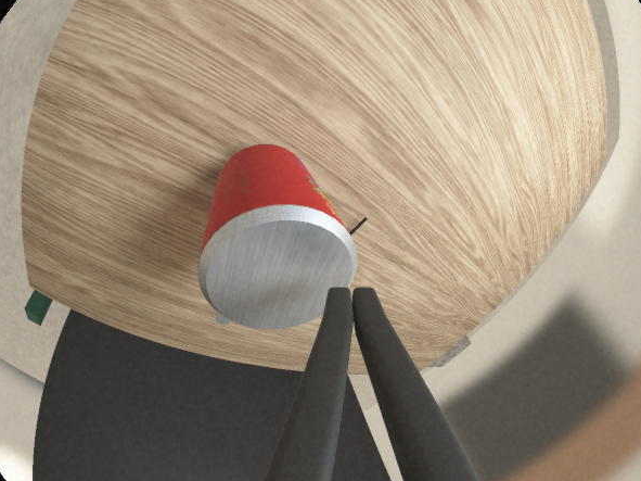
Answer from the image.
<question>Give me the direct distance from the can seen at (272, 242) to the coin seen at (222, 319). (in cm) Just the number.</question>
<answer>21.7</answer>
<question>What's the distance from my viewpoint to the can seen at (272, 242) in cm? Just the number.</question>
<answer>9.2</answer>
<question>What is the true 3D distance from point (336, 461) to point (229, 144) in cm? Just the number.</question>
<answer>75.0</answer>
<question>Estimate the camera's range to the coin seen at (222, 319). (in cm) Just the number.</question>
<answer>26.4</answer>
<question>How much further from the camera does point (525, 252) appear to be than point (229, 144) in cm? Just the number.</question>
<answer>23.8</answer>
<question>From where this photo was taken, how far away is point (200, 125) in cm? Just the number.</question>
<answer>15.0</answer>
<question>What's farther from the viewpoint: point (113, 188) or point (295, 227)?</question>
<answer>point (113, 188)</answer>
